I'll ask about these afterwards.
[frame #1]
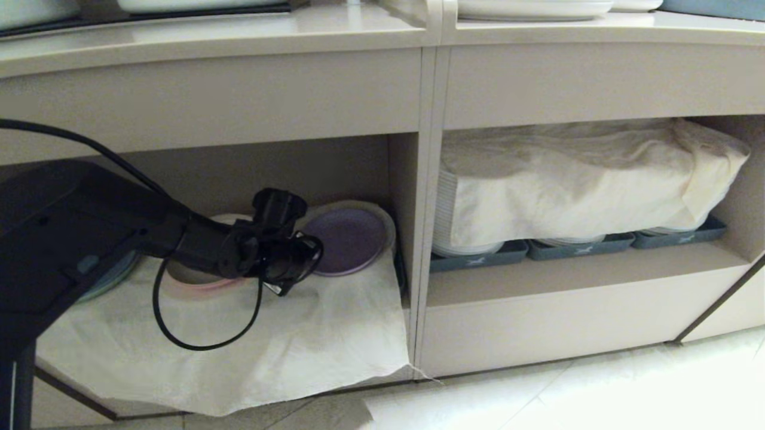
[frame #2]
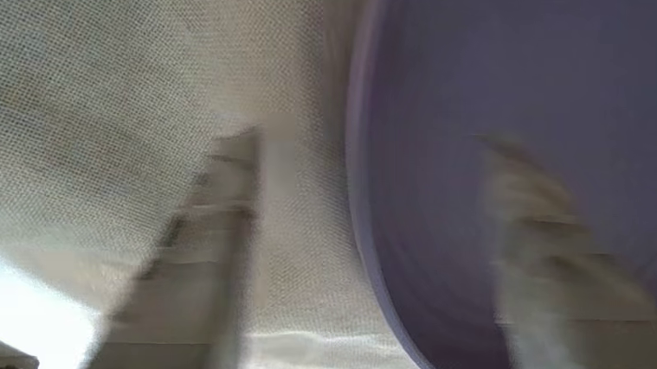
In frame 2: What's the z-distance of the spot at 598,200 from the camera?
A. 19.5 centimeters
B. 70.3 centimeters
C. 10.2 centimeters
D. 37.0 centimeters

A

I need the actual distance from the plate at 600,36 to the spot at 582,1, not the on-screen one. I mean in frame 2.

1.5 centimeters

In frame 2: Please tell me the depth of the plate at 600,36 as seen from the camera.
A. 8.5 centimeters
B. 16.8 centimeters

B

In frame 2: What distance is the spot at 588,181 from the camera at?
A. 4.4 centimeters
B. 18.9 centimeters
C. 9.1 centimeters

B

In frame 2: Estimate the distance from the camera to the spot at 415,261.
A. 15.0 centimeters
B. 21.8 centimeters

A

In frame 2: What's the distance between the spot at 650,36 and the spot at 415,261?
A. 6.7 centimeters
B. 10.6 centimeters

B

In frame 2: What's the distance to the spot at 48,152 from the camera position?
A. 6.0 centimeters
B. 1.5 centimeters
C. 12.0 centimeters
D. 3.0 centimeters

C

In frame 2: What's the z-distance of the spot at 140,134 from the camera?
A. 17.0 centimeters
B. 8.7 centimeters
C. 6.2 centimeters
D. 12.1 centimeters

D

